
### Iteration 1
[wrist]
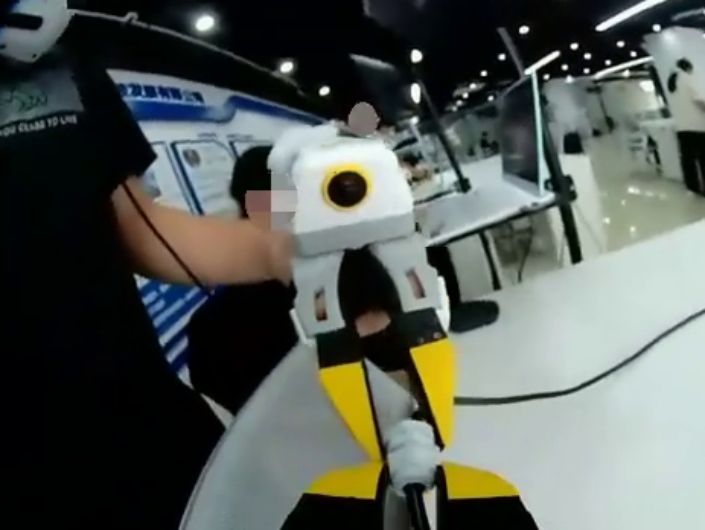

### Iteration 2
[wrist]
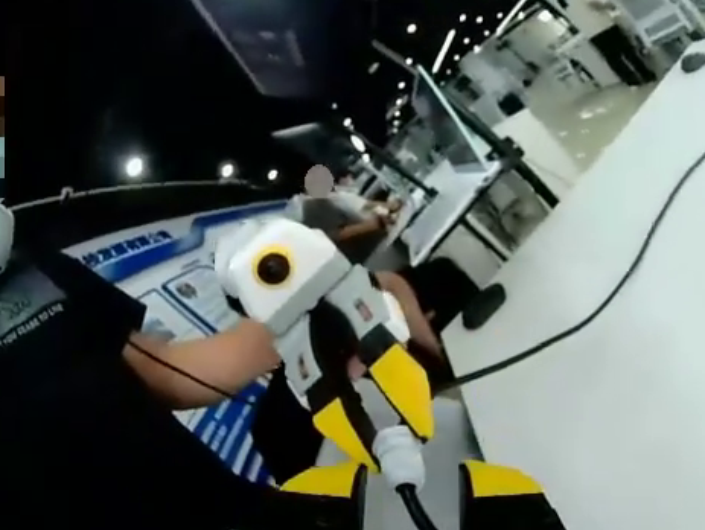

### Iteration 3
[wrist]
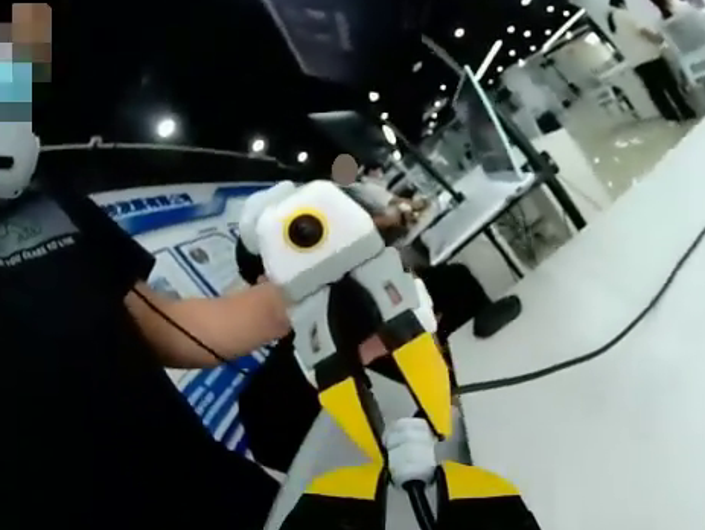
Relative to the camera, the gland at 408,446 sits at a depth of 0.11 metres.
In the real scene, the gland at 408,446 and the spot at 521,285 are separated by 0.53 metres, point to point.
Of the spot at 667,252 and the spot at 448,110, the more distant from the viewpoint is the spot at 448,110.
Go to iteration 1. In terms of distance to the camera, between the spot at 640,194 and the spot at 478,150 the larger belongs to the spot at 478,150.
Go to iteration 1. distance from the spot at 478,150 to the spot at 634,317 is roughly 4.76 metres
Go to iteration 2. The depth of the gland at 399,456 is 0.12 metres.
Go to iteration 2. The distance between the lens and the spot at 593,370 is 0.24 metres.
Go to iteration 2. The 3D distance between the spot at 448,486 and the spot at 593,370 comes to 0.20 metres.
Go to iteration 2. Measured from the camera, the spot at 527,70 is 3.80 metres away.
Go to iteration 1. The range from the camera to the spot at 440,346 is 0.14 metres.
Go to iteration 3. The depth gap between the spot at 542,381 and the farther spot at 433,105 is 4.38 metres.
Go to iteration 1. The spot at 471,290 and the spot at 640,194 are 2.63 metres apart.
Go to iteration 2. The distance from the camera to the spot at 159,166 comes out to 2.45 metres.
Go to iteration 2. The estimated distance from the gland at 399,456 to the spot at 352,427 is 0.03 metres.
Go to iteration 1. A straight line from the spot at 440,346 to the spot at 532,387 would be 0.27 metres long.
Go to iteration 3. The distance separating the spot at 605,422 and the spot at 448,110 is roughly 5.40 metres.
